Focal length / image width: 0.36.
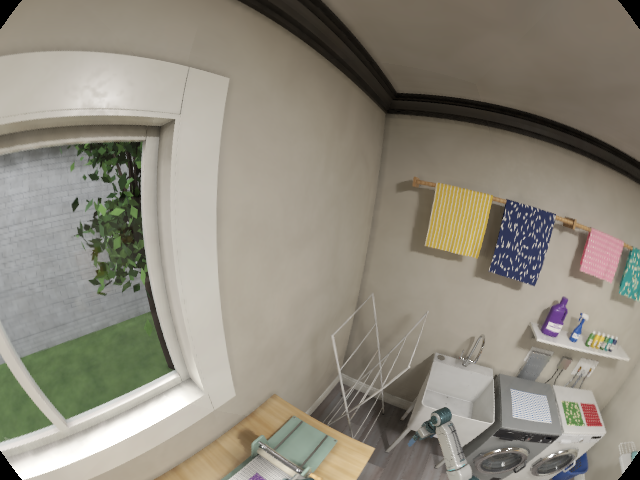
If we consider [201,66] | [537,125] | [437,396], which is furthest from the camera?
[437,396]

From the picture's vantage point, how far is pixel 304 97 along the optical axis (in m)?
0.759

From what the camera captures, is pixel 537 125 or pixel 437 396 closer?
pixel 537 125

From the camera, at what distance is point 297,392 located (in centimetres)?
137.7

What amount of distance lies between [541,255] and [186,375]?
195.2 cm

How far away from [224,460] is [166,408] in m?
0.438

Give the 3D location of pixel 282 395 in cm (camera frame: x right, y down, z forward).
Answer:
(-23.3, 96.7, 119.7)

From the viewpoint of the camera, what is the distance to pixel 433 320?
5.180 ft

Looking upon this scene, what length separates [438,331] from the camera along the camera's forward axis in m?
1.566

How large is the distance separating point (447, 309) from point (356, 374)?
1.185m

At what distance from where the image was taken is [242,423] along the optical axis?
0.867m

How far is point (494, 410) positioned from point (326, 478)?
1177 mm

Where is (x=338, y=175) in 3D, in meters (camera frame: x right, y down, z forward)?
(0.093, -0.323, 1.123)

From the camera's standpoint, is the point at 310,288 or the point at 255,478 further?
the point at 310,288

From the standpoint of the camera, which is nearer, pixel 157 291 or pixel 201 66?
pixel 201 66

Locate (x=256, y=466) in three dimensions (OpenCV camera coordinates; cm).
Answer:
(-27.3, 97.3, 62.2)

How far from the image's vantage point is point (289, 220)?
0.885m

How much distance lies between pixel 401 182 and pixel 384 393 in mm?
2006

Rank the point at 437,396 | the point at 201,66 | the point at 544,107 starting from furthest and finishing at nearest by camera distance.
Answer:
1. the point at 437,396
2. the point at 544,107
3. the point at 201,66

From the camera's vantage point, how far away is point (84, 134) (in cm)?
28.1

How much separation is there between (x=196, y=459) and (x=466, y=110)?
2460mm

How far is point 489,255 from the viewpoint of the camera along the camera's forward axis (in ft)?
4.217

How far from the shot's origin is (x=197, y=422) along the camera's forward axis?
2.087 feet
